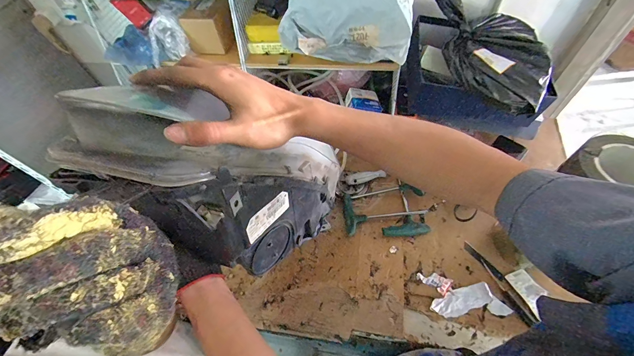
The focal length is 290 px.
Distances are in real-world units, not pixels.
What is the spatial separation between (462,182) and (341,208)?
16.90 inches

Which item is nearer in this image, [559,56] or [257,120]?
[257,120]

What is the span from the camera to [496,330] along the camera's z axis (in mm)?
566

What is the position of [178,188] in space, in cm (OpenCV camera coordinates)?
(-11.7, 0.9, 24.2)

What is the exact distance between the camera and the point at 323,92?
86.6 centimetres

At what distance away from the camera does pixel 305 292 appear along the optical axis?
24.99 inches

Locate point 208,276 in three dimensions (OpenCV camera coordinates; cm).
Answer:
(-14.4, 13.1, 38.0)

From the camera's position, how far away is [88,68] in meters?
1.11

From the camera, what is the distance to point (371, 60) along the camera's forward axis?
556 mm

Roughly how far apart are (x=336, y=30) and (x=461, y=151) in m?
0.34

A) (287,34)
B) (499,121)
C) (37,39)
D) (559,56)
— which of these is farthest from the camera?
(37,39)

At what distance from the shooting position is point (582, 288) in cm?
27.2

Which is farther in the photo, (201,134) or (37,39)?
(37,39)

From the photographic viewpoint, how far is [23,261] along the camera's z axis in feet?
0.49

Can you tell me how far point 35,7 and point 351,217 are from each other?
46.70 inches

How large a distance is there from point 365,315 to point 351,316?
27 millimetres

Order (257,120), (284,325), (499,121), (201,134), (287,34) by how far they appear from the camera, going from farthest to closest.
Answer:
(499,121)
(284,325)
(287,34)
(257,120)
(201,134)

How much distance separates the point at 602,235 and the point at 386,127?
8.13 inches

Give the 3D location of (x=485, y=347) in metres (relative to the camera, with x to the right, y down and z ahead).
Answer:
(0.325, 0.327, 0.555)

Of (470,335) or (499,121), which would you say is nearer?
(470,335)

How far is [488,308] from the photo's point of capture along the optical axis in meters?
0.59

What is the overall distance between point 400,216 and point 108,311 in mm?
624

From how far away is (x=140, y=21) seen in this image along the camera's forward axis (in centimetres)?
83.0
